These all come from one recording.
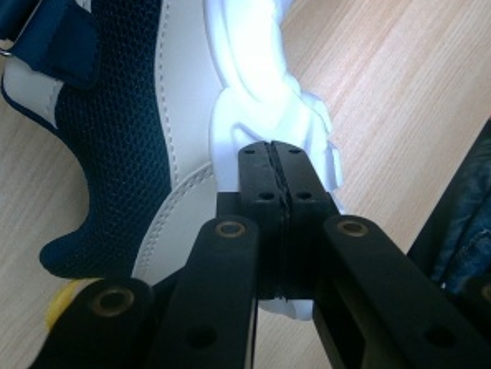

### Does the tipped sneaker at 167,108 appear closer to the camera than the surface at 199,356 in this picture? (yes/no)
no

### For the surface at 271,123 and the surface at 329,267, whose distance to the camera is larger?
surface at 271,123

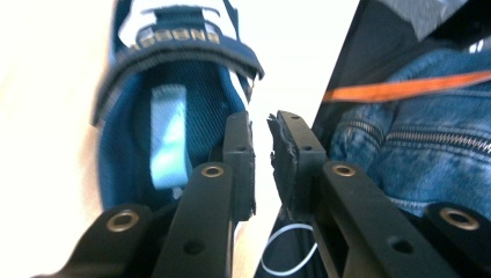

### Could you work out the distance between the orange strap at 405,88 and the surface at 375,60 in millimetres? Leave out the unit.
68

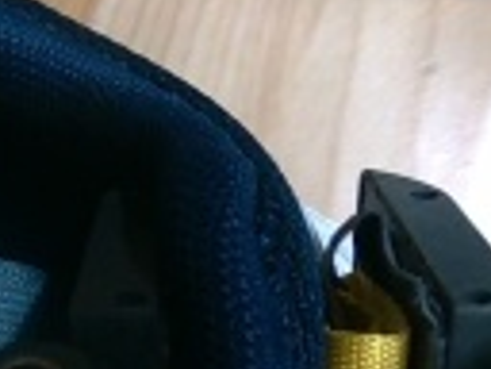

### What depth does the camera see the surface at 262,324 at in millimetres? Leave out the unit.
81

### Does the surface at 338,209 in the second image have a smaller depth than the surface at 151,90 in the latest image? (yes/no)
yes

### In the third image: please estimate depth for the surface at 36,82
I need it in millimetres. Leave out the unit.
101

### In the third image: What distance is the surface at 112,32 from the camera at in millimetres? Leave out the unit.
184

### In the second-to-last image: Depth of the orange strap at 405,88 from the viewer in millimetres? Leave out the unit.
241

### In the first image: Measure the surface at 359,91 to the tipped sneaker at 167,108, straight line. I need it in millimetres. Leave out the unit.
131

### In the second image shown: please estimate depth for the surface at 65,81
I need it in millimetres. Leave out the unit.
181

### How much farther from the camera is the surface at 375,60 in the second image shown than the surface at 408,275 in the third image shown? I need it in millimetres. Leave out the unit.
203

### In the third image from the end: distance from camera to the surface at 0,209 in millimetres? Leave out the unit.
162

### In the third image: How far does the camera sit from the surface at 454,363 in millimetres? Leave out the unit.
82

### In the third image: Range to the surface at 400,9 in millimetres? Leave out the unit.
187

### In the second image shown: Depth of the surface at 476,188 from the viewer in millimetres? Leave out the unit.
162

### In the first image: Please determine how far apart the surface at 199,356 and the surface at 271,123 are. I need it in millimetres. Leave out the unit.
84

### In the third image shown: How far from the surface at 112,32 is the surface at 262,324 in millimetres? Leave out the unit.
117

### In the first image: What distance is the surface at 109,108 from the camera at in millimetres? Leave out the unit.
104

